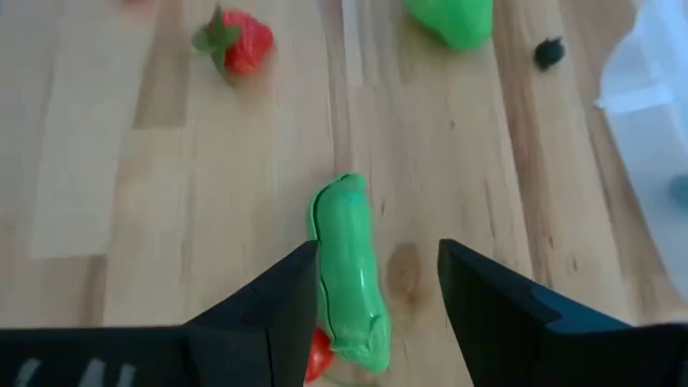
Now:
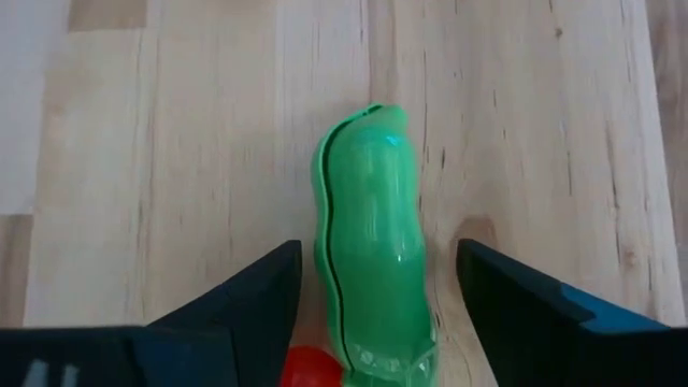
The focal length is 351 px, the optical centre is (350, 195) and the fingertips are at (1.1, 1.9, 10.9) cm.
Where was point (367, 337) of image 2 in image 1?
[345, 318]
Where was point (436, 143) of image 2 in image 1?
[378, 197]
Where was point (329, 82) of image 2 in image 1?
[308, 161]
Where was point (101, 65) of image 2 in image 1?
[155, 152]
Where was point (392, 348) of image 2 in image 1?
[360, 324]
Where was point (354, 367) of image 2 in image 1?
[336, 336]
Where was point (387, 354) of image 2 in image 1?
[357, 327]
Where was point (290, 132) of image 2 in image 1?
[282, 197]
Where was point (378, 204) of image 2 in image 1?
[349, 238]
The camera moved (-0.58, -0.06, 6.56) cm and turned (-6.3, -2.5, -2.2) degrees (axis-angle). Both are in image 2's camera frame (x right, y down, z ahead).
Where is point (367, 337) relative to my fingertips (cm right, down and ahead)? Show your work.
Same point in image 1: (345, 318)
Lens distortion: small
With the camera's turn undone = (345, 318) rotated by (6.3, 2.5, 2.2) degrees = (356, 276)
Disparity in y = 276 - 337 = -61 px
Pixels from centre = 276 - 195 = 81 px
Depth = (focal length · move down - pixels from centre · move ahead) / disparity = (351 · (-0.06) - 81 · 6.56) / (-61) = (-21.06 - 531.36) / (-61) = -552.42 / (-61) = 9.1 cm
Right of the camera = (x - centre x) · depth / focal length = (367 - 350) · 9.1 / 351 = 0.4 cm
Down from the camera = (y - centre y) · depth / focal length = (337 - 195) · 9.1 / 351 = 3.7 cm
From the fingertips = (right, down, depth) - fingertips = (0.4, 3.7, 9.1) - (1.1, 1.9, 10.9) = (-0.7, 1.8, -1.8) cm
Between the fingers? maybe
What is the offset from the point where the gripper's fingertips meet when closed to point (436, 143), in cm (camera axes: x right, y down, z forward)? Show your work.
Same point in image 1: (378, 197)
Lens distortion: small
With the camera's turn undone = (378, 197) rotated by (6.3, 2.5, 2.2) degrees = (394, 160)
Disparity in x = 394 - 436 = -42 px
Pixels from centre = 394 - 350 = 44 px
Depth = (focal length · move right - pixels from centre · move ahead) / disparity = (351 · (-0.58) - 44 · 6.56) / (-42) = (-203.58 - 288.64) / (-42) = -492.22 / (-42) = 11.7 cm
Right of the camera = (x - centre x) · depth / focal length = (436 - 350) · 11.7 / 351 = 2.9 cm
Down from the camera = (y - centre y) · depth / focal length = (143 - 195) · 11.7 / 351 = -1.7 cm
From the fingertips = (right, down, depth) - fingertips = (2.9, -1.7, 11.7) - (1.1, 1.9, 10.9) = (1.8, -3.6, 0.8) cm
Between the fingers? no
